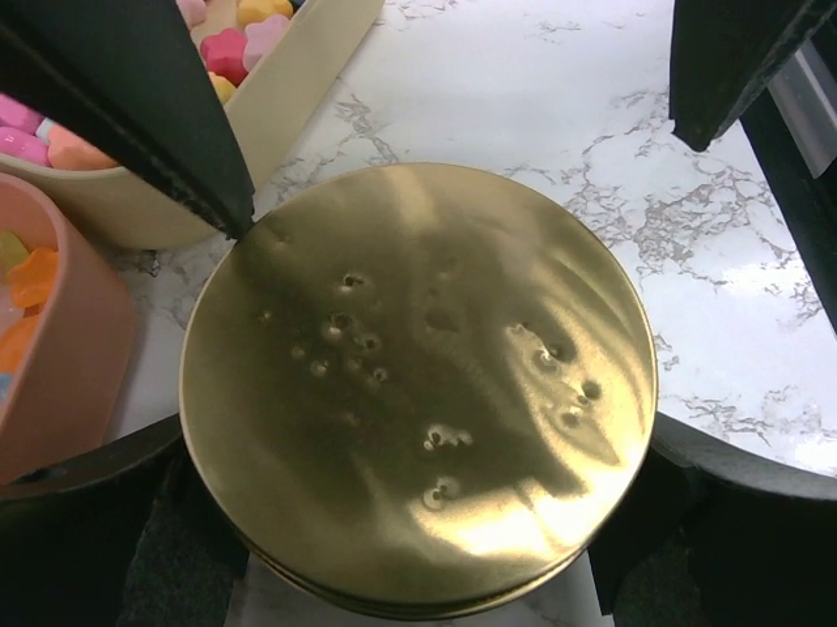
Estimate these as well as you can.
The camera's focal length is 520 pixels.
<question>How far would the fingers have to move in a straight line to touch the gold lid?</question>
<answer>About 66 millimetres</answer>
